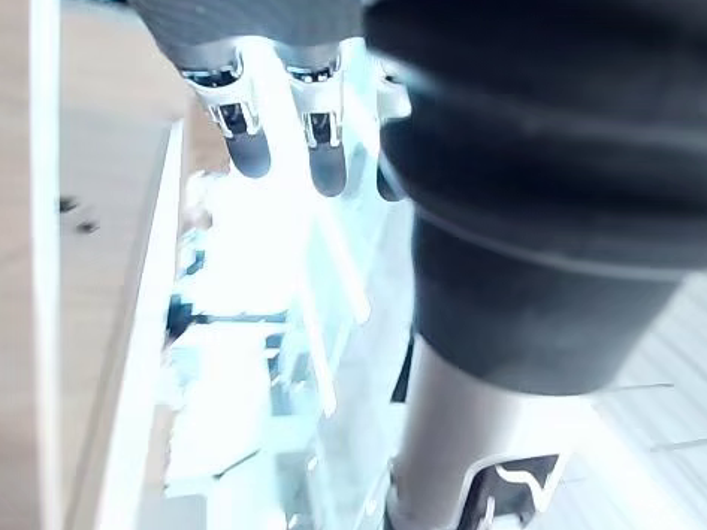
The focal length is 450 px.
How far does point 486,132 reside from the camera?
0.216 feet

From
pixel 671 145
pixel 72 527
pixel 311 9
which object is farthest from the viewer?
pixel 72 527

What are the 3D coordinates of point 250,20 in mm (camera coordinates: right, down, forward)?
(-19, -46, 87)

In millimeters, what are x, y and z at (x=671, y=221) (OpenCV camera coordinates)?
(45, -6, 63)

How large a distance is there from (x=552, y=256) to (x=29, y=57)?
0.642ft

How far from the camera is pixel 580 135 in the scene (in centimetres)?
5.9

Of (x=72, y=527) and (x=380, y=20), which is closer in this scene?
(x=380, y=20)

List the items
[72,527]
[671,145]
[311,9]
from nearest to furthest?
[671,145], [311,9], [72,527]

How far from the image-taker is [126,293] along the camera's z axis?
0.456m

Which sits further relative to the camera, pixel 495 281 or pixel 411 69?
pixel 495 281

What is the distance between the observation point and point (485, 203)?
6.8 centimetres

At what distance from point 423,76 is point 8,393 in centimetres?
25.4

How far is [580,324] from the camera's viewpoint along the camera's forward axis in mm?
101

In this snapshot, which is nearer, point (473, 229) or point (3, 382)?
point (473, 229)

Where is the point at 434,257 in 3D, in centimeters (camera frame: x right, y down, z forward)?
(1.6, -0.2, 9.0)

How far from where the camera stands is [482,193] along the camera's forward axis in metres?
0.068

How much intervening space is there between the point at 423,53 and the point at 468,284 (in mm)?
50

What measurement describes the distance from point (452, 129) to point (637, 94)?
2.5 cm

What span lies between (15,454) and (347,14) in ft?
0.906

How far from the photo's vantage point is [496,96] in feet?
0.201

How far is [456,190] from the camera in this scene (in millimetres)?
69

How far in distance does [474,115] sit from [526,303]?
4.9 cm

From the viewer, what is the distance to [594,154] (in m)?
0.060
